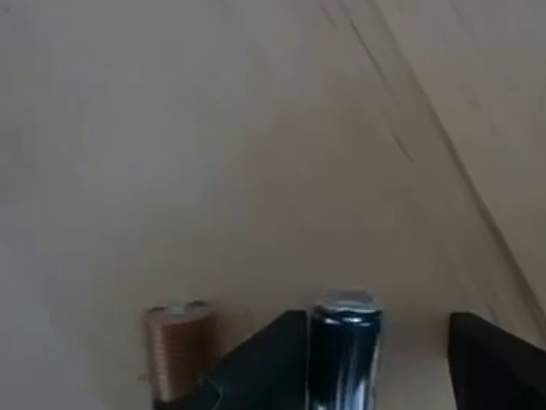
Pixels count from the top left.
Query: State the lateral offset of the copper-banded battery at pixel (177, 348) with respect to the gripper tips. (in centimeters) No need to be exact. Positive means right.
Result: -4
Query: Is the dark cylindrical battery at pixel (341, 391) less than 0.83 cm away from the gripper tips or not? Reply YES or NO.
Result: NO
